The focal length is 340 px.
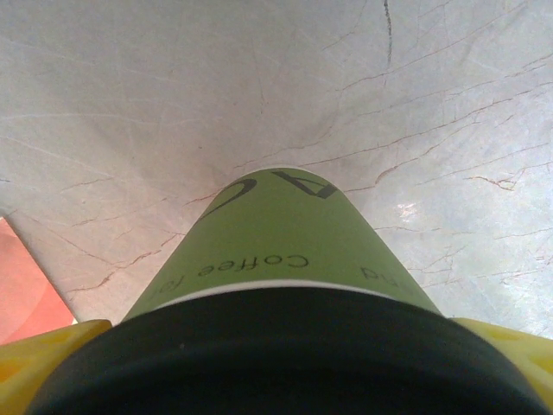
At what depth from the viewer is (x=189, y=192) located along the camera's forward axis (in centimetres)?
14.6

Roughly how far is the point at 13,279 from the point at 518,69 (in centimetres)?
22.0

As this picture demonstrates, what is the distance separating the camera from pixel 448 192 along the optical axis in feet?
0.47

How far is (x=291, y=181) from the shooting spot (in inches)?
4.63

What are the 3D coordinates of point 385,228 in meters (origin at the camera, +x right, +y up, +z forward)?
(0.051, -0.009, 0.152)

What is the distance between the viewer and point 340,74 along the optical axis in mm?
126

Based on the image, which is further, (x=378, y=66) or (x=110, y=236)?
(x=110, y=236)

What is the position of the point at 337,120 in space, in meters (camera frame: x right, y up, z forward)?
(0.025, 0.034, 0.133)

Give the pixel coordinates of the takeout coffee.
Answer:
(285, 251)

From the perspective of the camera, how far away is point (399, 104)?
5.12 inches

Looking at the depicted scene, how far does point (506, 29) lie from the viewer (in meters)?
0.12

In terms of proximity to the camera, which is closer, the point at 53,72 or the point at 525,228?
the point at 53,72

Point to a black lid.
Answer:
[285, 354]

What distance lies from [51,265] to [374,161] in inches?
6.21

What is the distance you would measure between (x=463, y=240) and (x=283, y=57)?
0.369ft

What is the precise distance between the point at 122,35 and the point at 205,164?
5.5 cm

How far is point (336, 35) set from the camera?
12.1 centimetres

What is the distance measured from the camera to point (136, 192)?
0.15 meters
